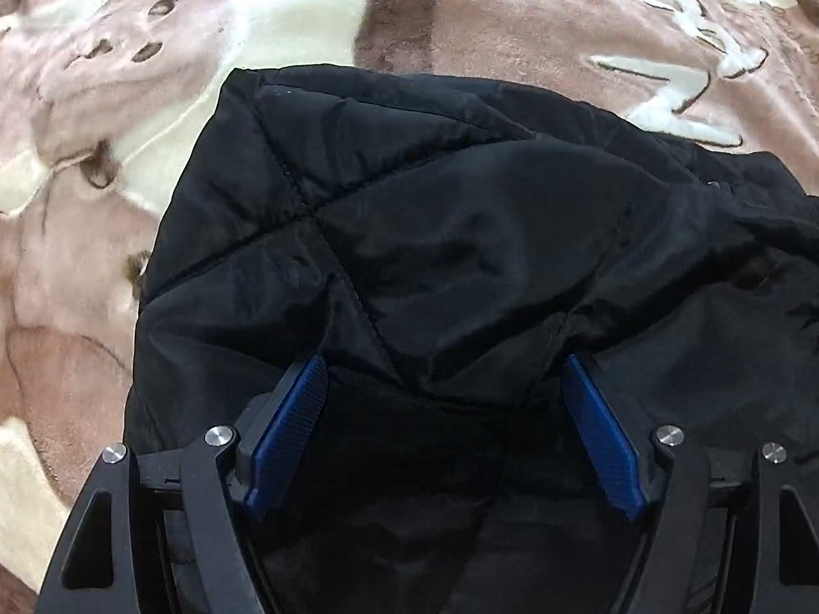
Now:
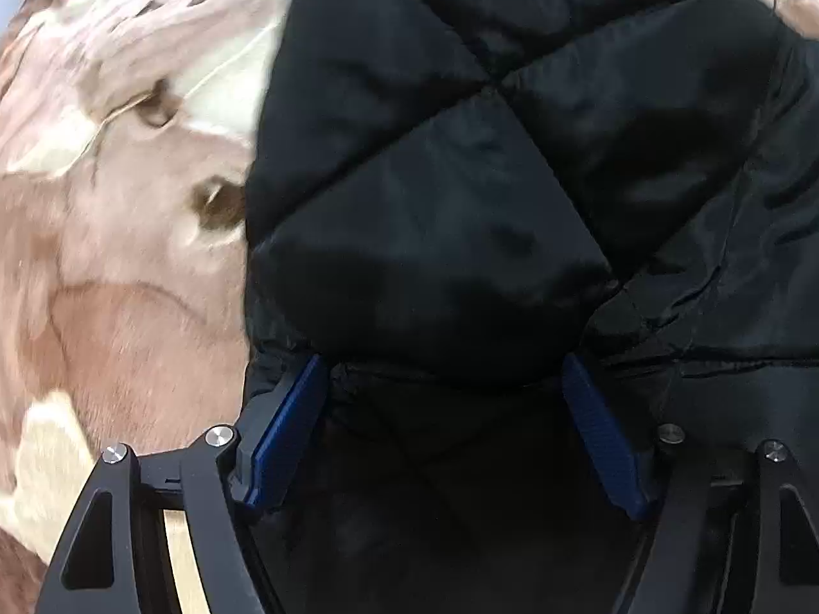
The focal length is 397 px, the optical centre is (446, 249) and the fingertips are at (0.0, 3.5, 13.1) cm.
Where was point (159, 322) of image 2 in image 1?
[101, 373]
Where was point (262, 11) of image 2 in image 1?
[194, 82]
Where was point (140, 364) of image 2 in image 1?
[86, 407]
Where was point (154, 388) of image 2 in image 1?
[98, 429]
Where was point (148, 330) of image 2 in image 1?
[92, 379]
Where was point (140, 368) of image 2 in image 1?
[86, 410]
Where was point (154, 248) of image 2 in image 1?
[96, 307]
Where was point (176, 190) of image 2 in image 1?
[114, 256]
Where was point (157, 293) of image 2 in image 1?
[99, 348]
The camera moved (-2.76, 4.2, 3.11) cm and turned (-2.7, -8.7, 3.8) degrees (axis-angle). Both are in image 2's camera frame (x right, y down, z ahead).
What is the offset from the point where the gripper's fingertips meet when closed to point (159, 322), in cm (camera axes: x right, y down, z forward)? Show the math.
In image 1: (101, 373)
Lens distortion: too large to triangulate
Depth by eye ≈ 16.4 cm
Right of the camera ≈ -14.9 cm
Down from the camera ≈ 3.8 cm
From the fingertips = (right, down, depth) − fingertips = (-14.9, 3.8, 16.4) − (0.0, 3.5, 13.1) = (-14.9, 0.3, 3.3) cm
Would closing now pinch that exact spot? no
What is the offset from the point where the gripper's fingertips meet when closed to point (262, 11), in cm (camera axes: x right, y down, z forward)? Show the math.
In image 1: (194, 82)
Lens distortion: too large to triangulate
Depth by eye ≈ 21.5 cm
Right of the camera ≈ -12.6 cm
Down from the camera ≈ -16.3 cm
From the fingertips = (right, down, depth) − fingertips = (-12.6, -16.3, 21.5) − (0.0, 3.5, 13.1) = (-12.6, -19.8, 8.4) cm
Would closing now pinch that exact spot? no
